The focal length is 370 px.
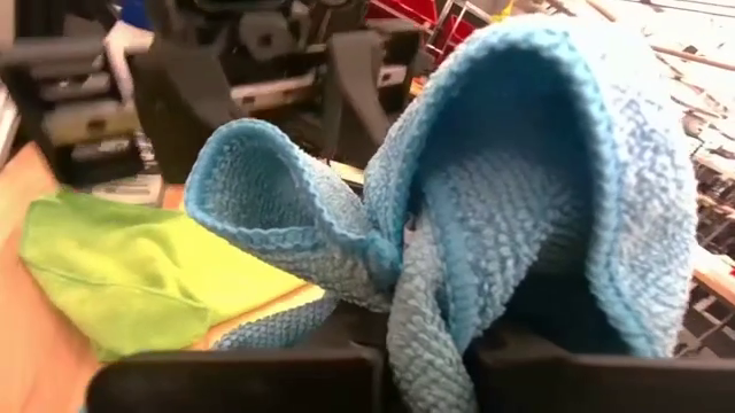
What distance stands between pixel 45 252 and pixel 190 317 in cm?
15.6

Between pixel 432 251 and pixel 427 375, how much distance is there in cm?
2.4

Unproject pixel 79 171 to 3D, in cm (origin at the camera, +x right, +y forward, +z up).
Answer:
(-11.9, 15.2, 1.5)

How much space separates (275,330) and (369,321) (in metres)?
0.035

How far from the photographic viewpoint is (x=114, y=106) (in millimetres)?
152

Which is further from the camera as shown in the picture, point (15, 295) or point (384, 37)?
point (15, 295)

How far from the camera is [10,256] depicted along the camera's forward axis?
337 millimetres

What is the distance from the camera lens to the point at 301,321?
93 millimetres

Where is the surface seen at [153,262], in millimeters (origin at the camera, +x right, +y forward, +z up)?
(-228, 388, -57)

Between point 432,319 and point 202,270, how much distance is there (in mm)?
408

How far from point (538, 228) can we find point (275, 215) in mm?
64

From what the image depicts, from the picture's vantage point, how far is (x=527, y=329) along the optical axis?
0.219 ft

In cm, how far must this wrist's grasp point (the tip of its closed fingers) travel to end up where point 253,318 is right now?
33.6

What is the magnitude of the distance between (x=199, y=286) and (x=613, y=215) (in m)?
0.407

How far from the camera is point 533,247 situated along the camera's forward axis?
0.242 ft

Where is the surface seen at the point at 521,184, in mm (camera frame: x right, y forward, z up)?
(31, 76, 5)

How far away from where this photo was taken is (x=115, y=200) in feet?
1.318

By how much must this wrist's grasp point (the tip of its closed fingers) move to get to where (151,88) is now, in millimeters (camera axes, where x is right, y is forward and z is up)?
(-93, 30, 63)

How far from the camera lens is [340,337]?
6.1cm

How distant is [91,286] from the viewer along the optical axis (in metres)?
0.321

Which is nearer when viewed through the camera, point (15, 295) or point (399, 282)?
point (399, 282)

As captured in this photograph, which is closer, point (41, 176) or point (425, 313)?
point (425, 313)

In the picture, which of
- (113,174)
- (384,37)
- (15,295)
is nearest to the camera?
(113,174)

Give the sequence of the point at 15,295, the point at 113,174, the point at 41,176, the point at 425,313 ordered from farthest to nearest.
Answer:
1. the point at 41,176
2. the point at 15,295
3. the point at 113,174
4. the point at 425,313

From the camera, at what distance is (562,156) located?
0.074 m

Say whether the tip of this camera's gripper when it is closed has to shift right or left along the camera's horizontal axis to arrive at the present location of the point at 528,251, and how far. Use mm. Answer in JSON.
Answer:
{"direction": "right", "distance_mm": 21}

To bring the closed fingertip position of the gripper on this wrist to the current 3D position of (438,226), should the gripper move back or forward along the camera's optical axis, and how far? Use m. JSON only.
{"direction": "back", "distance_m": 0.032}
